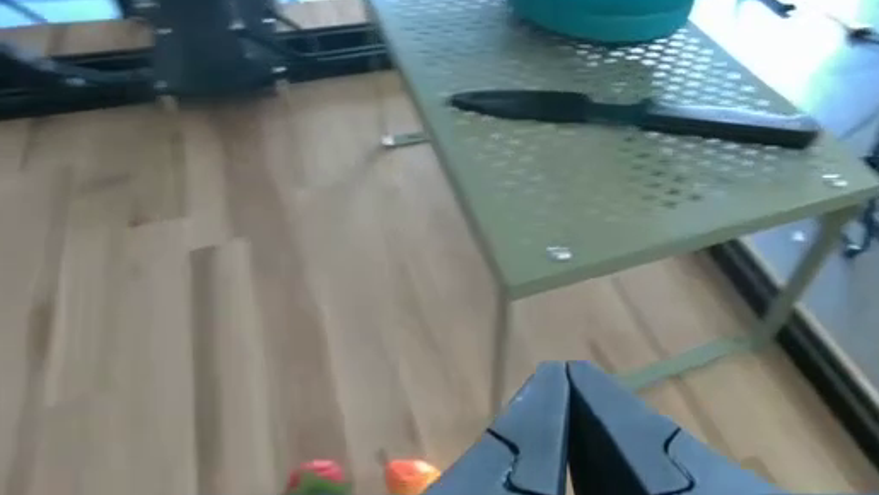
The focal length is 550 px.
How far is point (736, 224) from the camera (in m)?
0.283
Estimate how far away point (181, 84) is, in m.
0.539
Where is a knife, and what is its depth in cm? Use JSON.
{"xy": [555, 106], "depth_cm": 32.5}
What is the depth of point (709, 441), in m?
0.365
